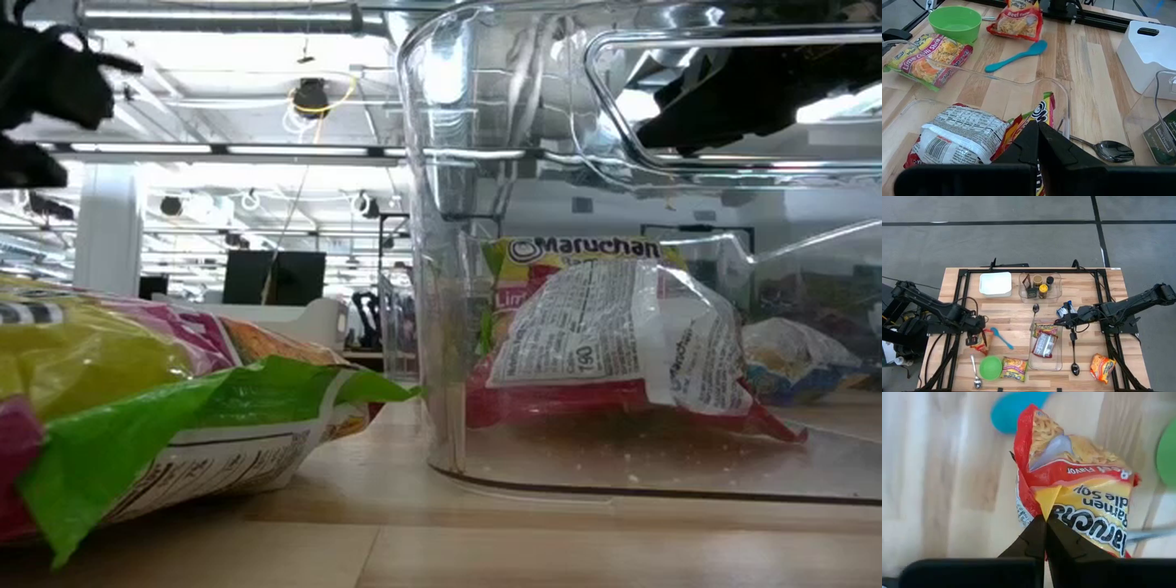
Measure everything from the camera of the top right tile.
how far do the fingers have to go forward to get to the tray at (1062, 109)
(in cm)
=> The tray at (1062, 109) is 21.1 cm ahead.
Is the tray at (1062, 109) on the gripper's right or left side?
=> Right, as far as I can tell.
